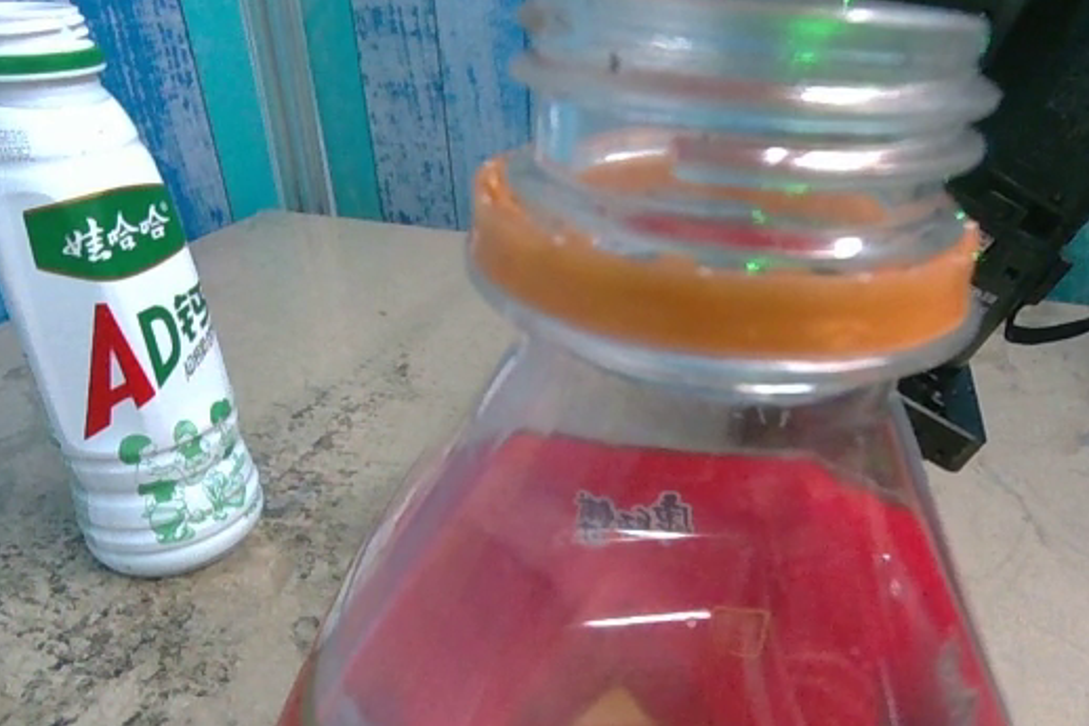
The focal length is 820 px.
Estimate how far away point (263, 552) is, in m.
0.336
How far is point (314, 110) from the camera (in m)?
0.746
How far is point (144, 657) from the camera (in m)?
0.286
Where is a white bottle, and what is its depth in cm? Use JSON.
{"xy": [95, 272], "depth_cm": 25.9}
